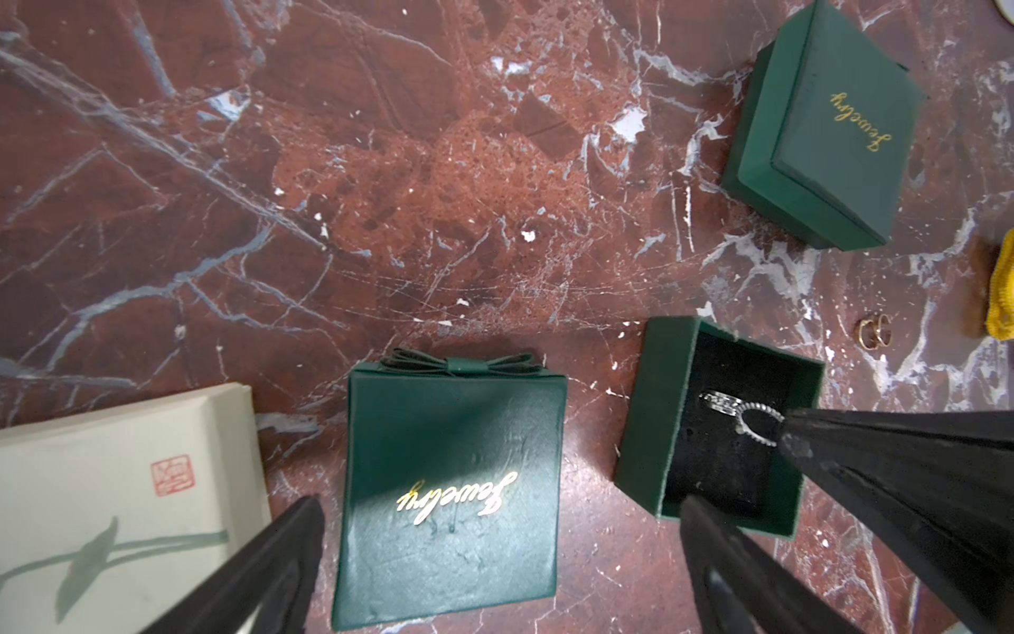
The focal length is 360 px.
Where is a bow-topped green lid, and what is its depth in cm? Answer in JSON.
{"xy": [406, 362], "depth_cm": 13.4}
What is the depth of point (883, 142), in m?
0.179
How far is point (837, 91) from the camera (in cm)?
17.0
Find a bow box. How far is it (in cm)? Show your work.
Position in the image: (456, 426)
Endpoints: (345, 488), (558, 499)
Size in the image = √((558 − 345)² + (499 − 488)²) = 213 px
Actual size ≈ 8.1 cm
Distance from the camera = focal length × actual size ÷ size in the image = 360 × 8.1 ÷ 213 = 13.7 cm
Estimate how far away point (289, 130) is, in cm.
13.6
